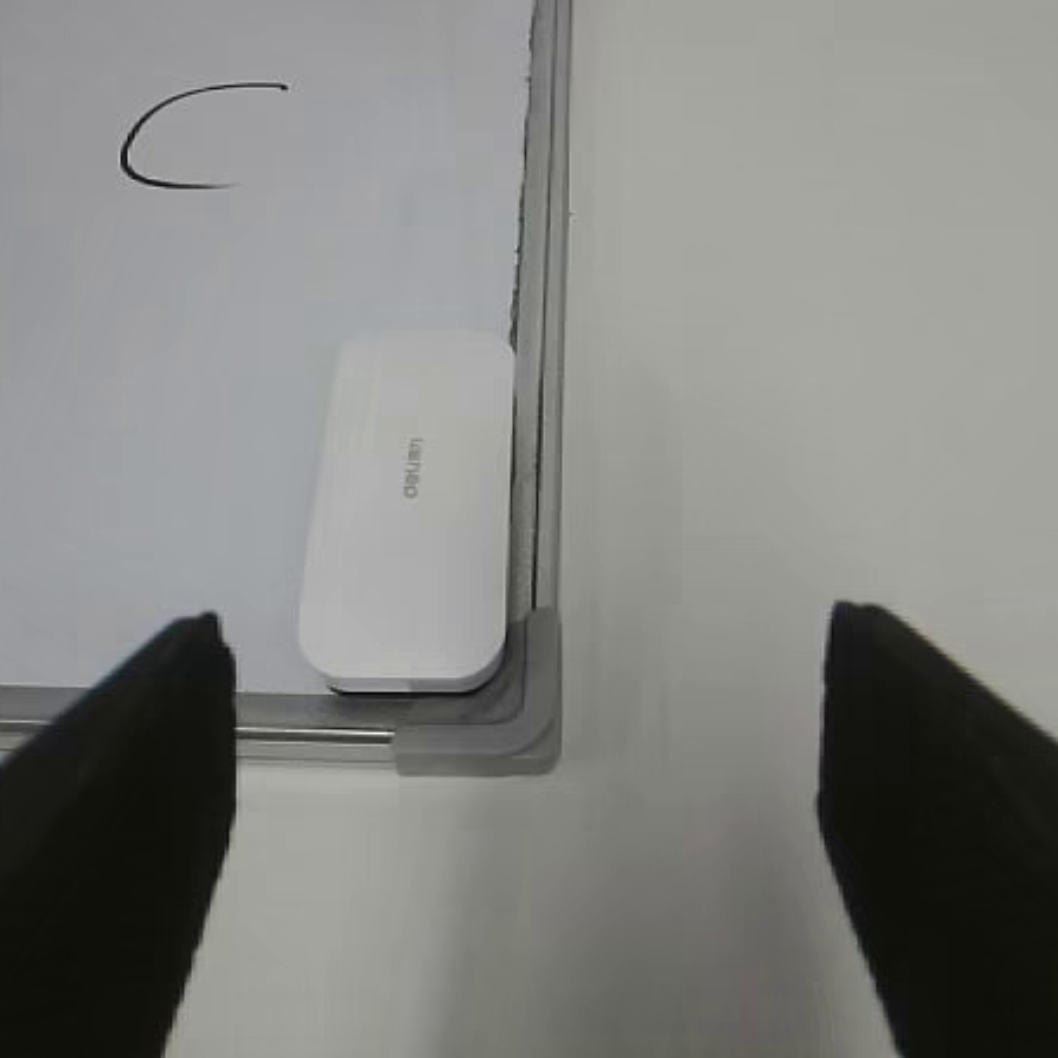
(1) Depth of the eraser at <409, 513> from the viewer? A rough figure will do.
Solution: Around 14 inches.
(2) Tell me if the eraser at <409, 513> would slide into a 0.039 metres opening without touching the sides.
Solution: no
